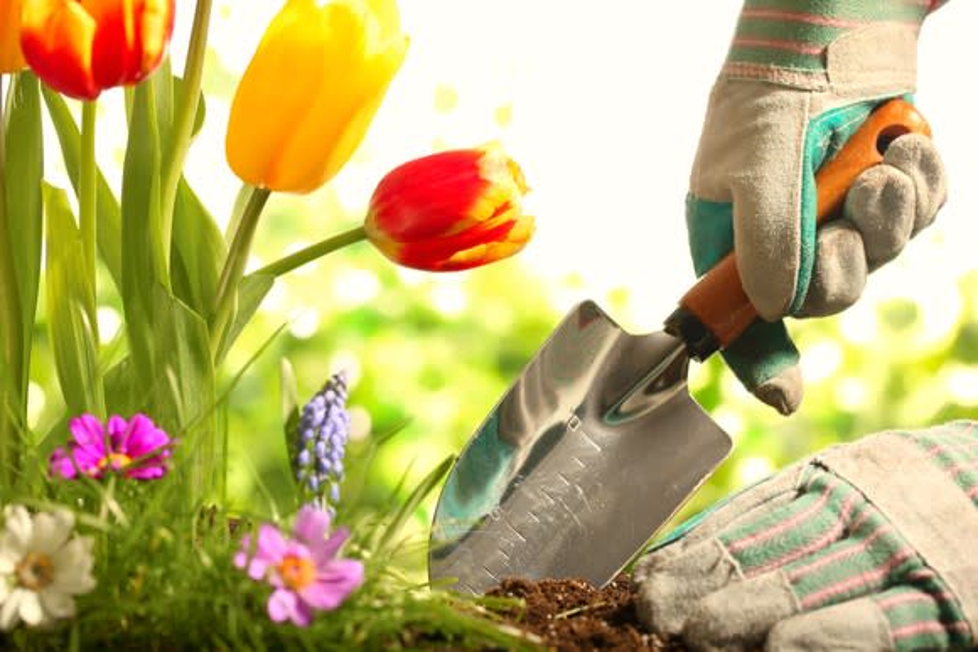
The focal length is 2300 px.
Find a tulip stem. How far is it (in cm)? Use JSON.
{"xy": [88, 187], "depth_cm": 92.9}
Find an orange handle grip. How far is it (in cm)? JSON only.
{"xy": [832, 191], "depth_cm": 98.0}
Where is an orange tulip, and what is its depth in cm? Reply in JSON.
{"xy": [451, 211], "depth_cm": 89.3}
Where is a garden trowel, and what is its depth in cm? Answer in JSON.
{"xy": [607, 427], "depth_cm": 102.4}
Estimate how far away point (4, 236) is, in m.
0.922
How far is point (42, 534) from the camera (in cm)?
80.2
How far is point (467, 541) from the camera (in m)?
0.985
